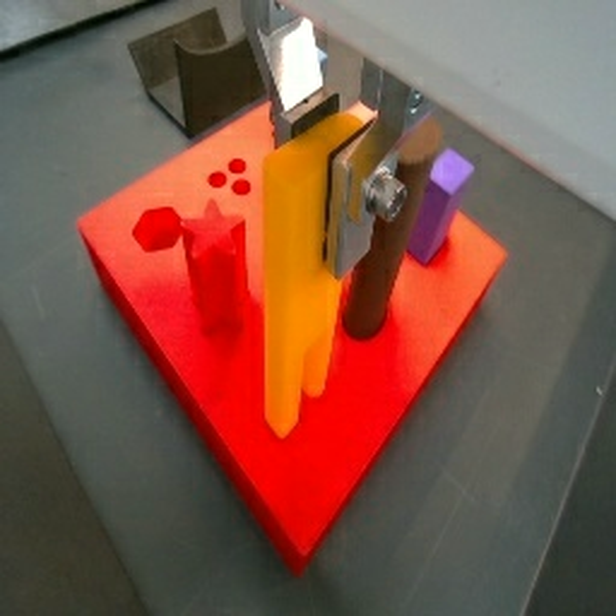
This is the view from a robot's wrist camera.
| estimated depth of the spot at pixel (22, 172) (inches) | 14.1 |
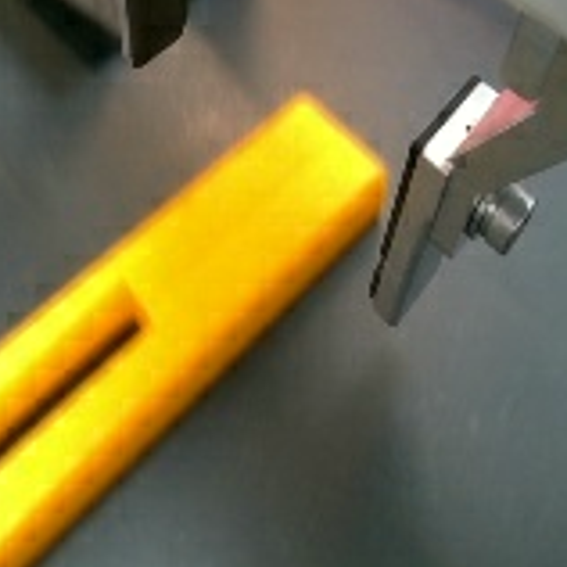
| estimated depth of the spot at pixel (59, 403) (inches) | 5.8 |
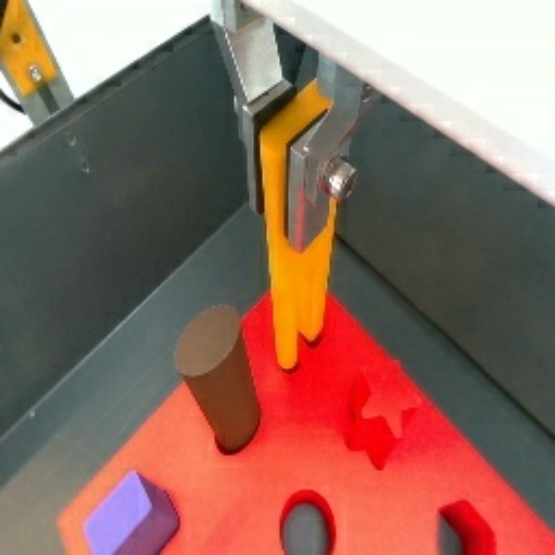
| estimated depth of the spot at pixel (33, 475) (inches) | 11.2 |
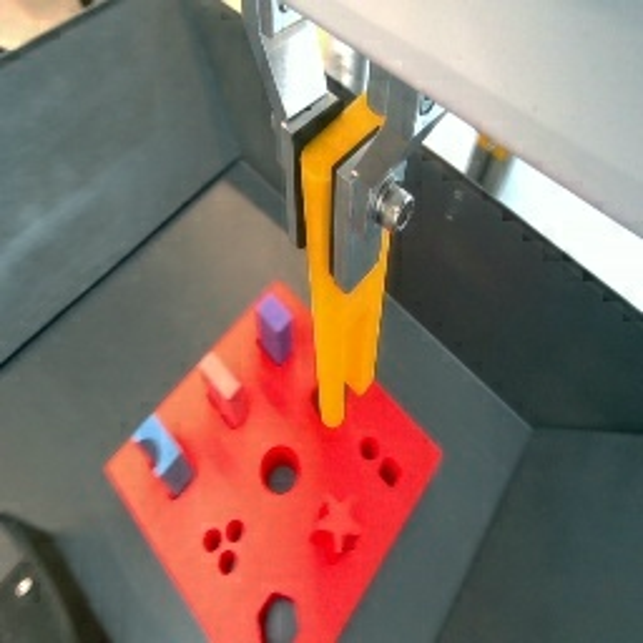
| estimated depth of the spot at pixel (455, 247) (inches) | 17.0 |
